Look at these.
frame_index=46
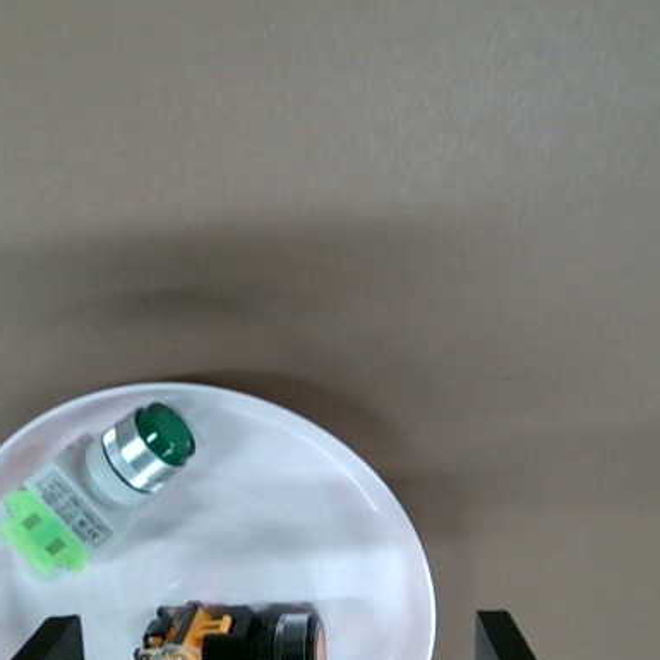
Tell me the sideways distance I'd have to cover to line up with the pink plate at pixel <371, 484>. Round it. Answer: 3 centimeters right
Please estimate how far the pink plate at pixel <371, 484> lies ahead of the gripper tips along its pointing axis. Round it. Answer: 7 centimeters
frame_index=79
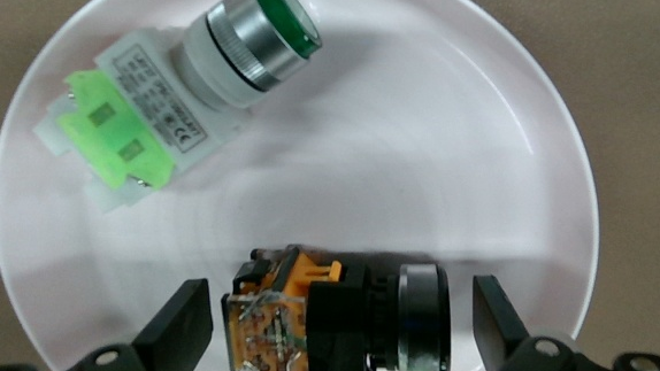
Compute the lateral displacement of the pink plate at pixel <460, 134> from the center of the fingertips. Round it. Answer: 4 centimeters right
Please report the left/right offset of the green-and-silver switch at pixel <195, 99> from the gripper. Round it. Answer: 3 centimeters left
